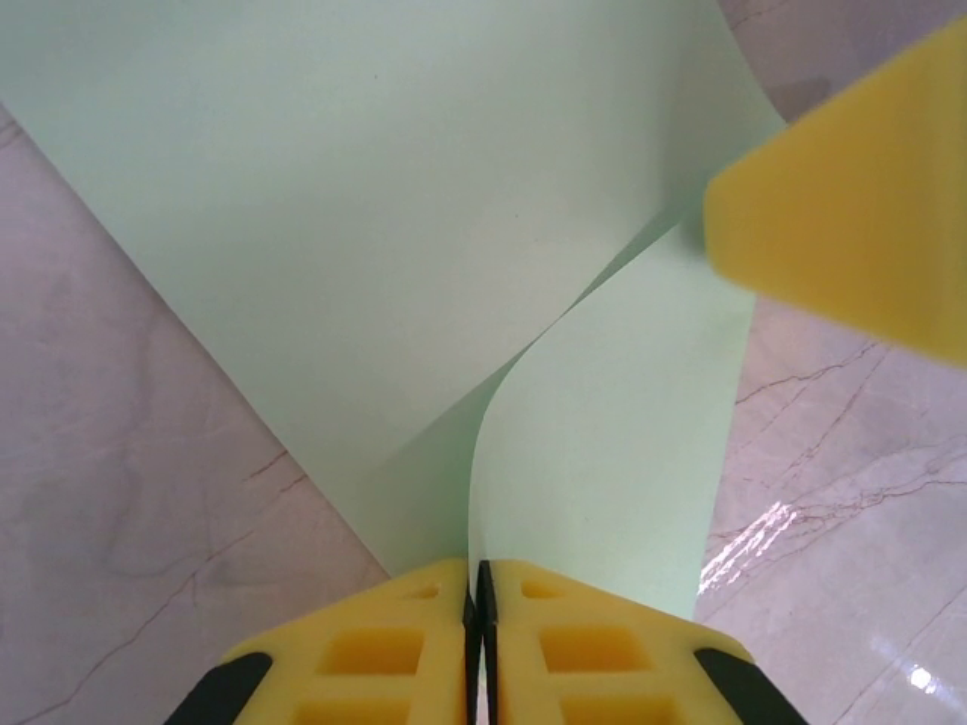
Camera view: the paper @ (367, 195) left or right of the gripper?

Left

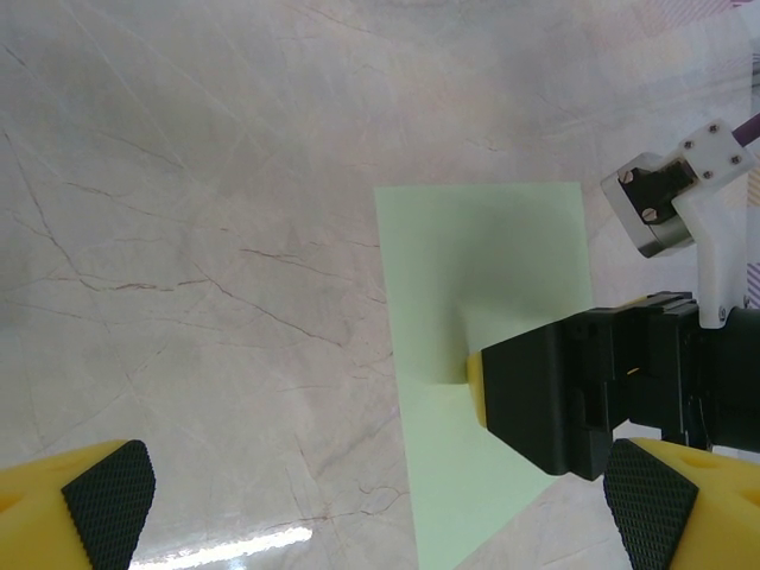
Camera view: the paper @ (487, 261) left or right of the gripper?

Right

